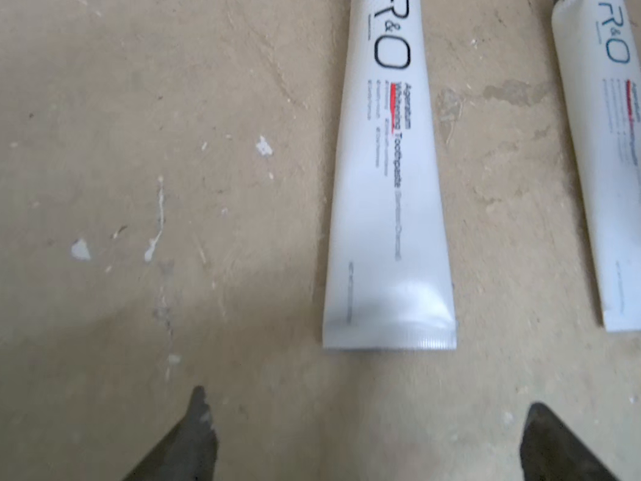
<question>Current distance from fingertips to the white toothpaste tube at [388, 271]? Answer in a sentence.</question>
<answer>That's about 5.9 centimeters.</answer>
